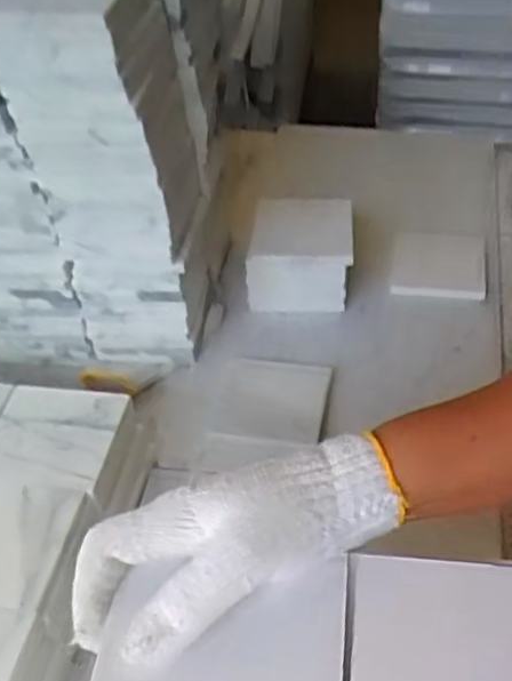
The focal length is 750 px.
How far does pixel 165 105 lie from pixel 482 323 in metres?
0.370

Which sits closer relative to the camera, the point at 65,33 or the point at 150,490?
the point at 65,33

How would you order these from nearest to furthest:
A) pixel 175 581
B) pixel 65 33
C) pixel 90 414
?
pixel 175 581
pixel 65 33
pixel 90 414

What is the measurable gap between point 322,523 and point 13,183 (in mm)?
438

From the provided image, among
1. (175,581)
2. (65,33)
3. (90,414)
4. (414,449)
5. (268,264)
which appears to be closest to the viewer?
(175,581)

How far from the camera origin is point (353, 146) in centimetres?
105.4

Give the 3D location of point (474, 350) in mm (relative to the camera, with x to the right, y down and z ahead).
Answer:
(214, 11, 726)

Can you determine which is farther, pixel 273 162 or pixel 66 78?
pixel 273 162

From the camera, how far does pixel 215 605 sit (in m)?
0.301

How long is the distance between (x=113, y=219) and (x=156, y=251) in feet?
0.139

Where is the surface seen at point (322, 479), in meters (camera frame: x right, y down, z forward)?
(0.030, 0.062, 0.326)

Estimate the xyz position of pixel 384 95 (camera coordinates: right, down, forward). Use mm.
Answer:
(390, -714, 2355)

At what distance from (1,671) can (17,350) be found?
1.193ft

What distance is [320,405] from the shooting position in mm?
694

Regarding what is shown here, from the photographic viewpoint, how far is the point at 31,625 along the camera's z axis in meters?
0.484

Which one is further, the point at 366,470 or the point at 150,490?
the point at 150,490

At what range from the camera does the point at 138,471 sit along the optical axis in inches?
25.76

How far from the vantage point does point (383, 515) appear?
332mm

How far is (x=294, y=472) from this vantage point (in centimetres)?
32.8

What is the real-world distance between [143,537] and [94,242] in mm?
391

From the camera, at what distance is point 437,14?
2.181 meters

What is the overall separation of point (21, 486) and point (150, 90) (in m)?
0.338

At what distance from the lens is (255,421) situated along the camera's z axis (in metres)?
0.671
